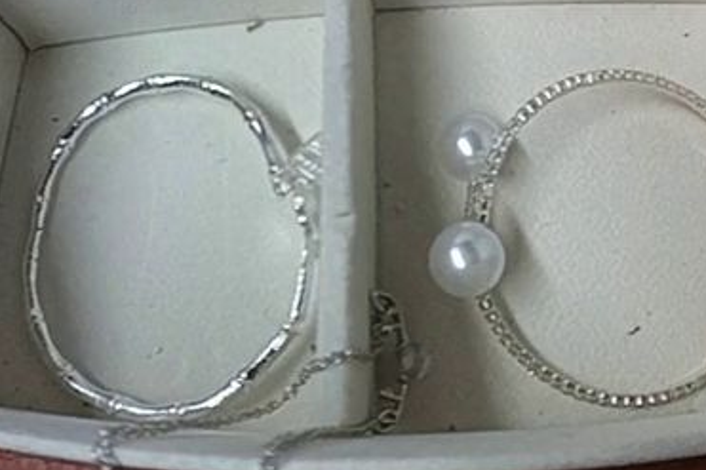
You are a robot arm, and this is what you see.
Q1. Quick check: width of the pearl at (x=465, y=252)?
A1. Around 1.3 cm.

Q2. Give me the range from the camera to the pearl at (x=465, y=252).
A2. Around 10.2 cm.

